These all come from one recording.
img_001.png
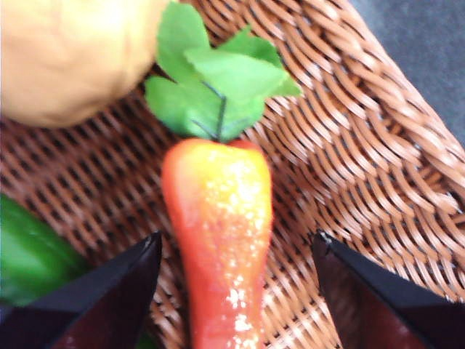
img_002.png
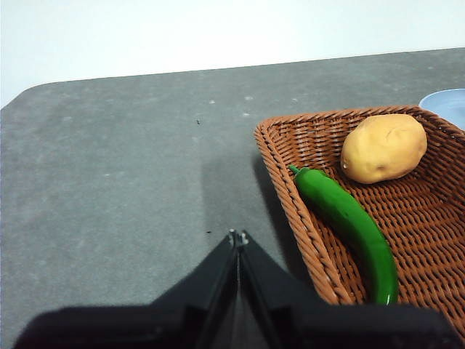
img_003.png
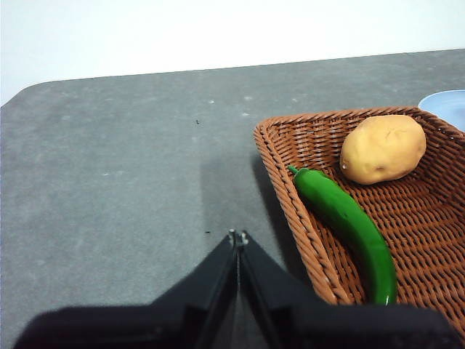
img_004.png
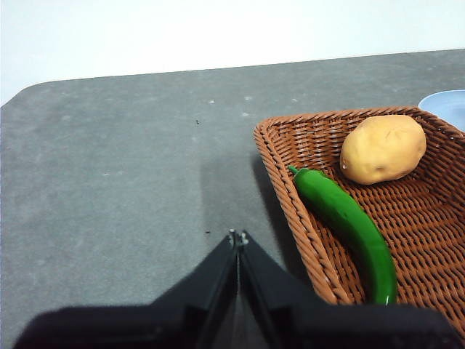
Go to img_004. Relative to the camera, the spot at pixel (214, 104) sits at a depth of 565 mm.
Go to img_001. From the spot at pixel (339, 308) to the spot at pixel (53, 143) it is 136 mm.
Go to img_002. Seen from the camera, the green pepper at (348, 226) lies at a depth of 255 mm.
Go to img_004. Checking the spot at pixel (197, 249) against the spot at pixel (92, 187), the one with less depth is the spot at pixel (197, 249).
